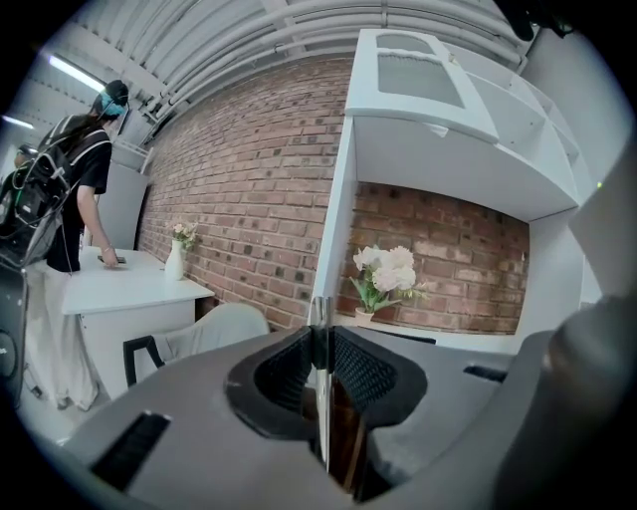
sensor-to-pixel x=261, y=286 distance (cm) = 58.7
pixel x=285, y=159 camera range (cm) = 59.9
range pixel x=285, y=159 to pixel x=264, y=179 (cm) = 13.0
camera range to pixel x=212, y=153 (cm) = 75.0
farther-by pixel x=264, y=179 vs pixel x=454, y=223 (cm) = 19.7
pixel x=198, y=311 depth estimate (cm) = 68.2
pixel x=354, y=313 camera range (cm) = 49.0
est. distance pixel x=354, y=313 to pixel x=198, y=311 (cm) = 83.5
